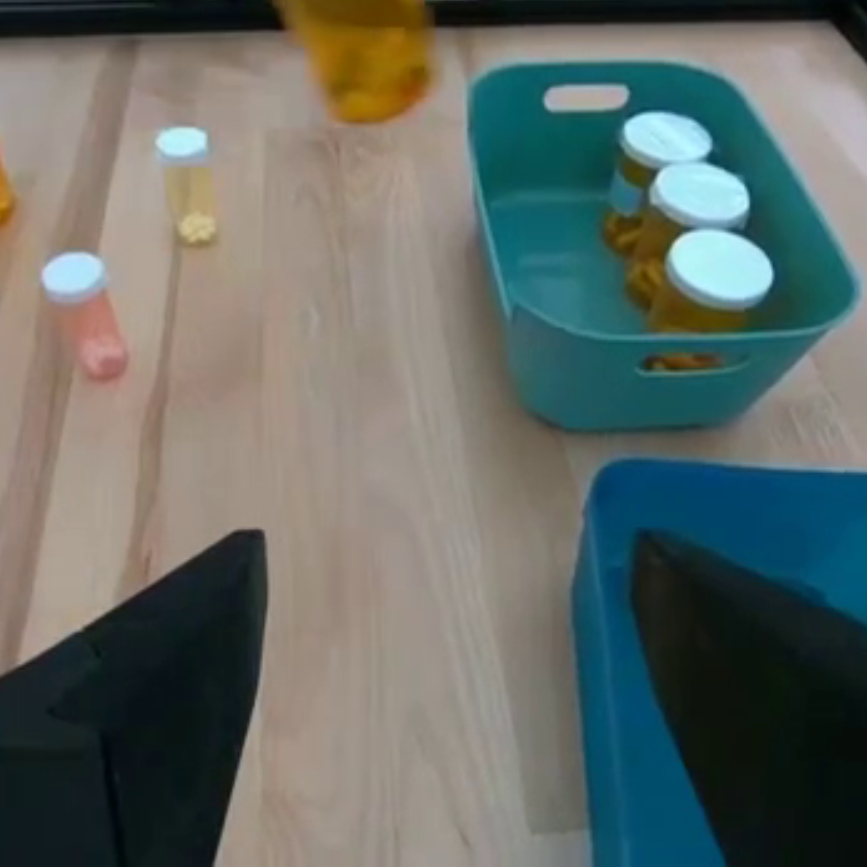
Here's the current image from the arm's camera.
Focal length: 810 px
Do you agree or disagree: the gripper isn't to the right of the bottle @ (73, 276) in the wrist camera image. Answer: disagree
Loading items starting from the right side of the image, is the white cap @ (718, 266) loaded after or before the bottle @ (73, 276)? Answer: before
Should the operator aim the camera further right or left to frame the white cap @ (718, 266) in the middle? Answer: right
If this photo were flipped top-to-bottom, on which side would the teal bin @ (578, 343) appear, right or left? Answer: right
